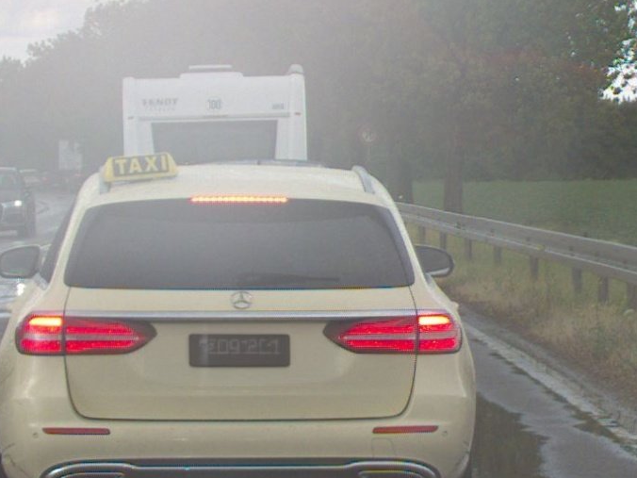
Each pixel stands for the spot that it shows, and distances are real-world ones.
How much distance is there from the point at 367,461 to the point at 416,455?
0.58 feet

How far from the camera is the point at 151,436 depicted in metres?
11.5

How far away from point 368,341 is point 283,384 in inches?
13.6

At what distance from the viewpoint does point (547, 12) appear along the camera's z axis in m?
77.6

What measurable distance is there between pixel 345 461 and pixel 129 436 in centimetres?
77

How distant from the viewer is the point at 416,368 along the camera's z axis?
11557 millimetres

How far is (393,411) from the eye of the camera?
11573mm

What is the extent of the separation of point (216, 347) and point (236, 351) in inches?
3.9

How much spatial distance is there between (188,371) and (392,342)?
0.79 m

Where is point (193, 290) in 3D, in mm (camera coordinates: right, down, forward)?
(-444, 184, 11531)

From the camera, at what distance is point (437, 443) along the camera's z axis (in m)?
11.6

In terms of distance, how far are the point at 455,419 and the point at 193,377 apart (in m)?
0.95

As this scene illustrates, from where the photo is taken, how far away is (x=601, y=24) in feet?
261

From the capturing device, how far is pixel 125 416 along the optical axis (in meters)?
11.5

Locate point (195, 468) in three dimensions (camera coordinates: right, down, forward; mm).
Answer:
(-437, 805, 11460)

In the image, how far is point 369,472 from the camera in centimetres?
1149

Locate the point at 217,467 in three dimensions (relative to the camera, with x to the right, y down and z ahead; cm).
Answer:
(-36, 80, 1146)

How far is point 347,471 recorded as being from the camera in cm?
1148
